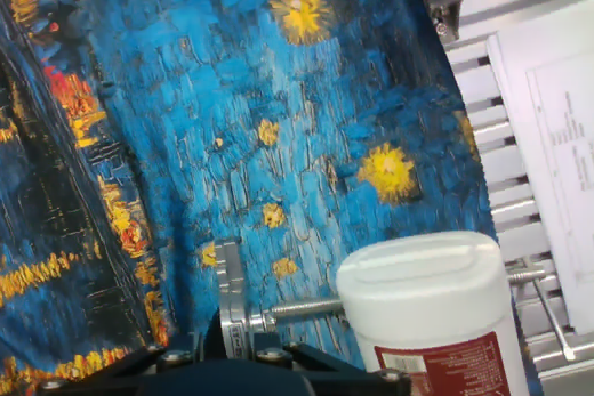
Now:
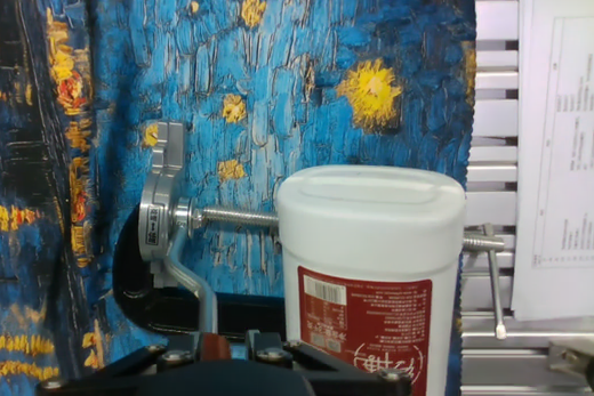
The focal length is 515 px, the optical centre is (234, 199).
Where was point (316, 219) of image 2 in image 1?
[380, 303]
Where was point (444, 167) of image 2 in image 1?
[471, 216]
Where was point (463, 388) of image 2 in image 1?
out of view
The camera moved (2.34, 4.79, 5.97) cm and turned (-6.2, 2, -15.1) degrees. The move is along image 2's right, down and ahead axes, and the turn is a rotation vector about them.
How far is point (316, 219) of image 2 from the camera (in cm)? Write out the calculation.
In image 1: (380, 303)
Lens distortion: small
Without the rotation = (380, 303) rotated by (6.2, -2, 15.1) degrees = (334, 277)
Disparity in y = 277 - 219 = 58 px
Pixels from centre = 277 - 199 = 78 px
Depth = (focal length * move down - pixels from centre * move ahead) / disparity = (515 * 4.79 - 78 * 5.97) / 58 = (2466.85 - 465.66) / 58 = 2001.19 / 58 = 34.5 cm
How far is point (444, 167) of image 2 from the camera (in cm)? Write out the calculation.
In image 1: (471, 216)
Lens distortion: small
Without the rotation = (471, 216) rotated by (6.2, -2, 15.1) degrees = (444, 219)
Disparity in y = 219 - 167 = 52 px
Pixels from centre = 219 - 199 = 20 px
Depth = (focal length * move down - pixels from centre * move ahead) / disparity = (515 * 4.79 - 20 * 5.97) / 52 = (2466.85 - 119.4) / 52 = 2347.45 / 52 = 45.1 cm
